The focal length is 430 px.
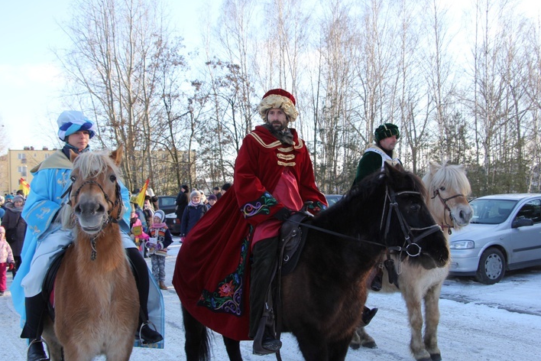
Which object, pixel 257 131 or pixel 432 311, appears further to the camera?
pixel 432 311

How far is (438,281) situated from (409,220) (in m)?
2.15

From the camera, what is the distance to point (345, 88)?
93.6 feet

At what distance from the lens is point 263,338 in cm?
325

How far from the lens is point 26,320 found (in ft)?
11.1

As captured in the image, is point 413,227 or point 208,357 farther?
point 208,357

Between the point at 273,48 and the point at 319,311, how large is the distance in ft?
88.9

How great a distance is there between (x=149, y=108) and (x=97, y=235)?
2686cm

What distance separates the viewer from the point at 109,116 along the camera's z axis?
2742 cm

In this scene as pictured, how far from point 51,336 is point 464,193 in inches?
180

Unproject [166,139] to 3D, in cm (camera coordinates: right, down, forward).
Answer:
(-715, -282, 2974)

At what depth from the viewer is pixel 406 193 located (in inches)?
125

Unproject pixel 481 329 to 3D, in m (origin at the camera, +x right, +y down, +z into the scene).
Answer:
(2.82, 1.98, 5.73)

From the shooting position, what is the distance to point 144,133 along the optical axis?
27.8 metres

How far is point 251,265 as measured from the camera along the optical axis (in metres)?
3.53

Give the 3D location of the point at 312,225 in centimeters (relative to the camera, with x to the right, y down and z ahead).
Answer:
(33, 36, 344)

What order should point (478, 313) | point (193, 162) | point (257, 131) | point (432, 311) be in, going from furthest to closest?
point (193, 162)
point (478, 313)
point (432, 311)
point (257, 131)

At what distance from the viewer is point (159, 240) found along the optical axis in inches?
366

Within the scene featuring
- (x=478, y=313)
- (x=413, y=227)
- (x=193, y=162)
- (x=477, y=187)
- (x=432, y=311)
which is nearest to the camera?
(x=413, y=227)

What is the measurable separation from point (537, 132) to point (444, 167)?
24669mm

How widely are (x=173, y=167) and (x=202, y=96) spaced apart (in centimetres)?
525

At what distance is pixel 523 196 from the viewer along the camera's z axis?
9.82 metres
